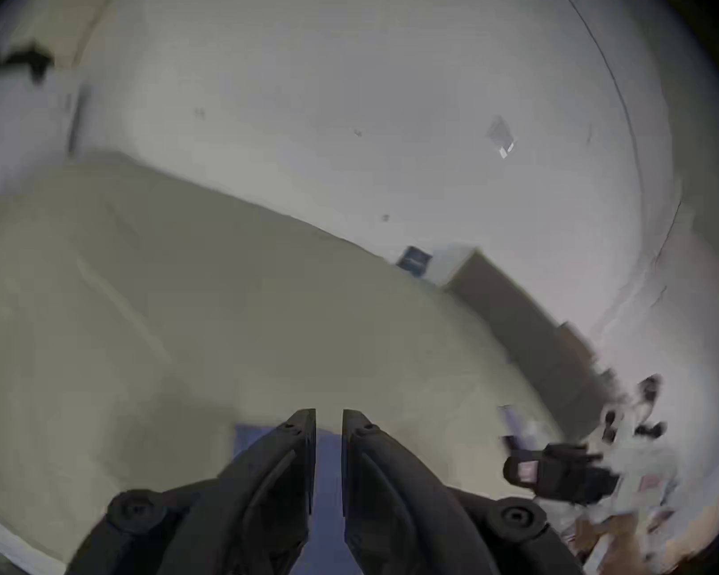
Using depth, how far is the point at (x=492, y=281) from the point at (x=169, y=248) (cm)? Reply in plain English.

The vector from the point at (x=492, y=281) to the point at (x=169, y=248) has a length of 138.9 cm.

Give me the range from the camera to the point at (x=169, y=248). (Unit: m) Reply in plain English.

The point at (x=169, y=248) lies at roughly 0.436 m from the camera.

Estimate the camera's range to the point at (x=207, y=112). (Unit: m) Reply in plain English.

The point at (x=207, y=112) sits 0.734 m from the camera.

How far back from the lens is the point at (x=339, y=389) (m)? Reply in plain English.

The range from the camera to the point at (x=339, y=389) is 0.413 m.

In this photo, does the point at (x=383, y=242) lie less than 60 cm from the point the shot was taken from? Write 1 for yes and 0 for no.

0

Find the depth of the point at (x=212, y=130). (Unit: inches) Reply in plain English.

Relative to the camera, the point at (x=212, y=130) sits at a depth of 30.8 in.

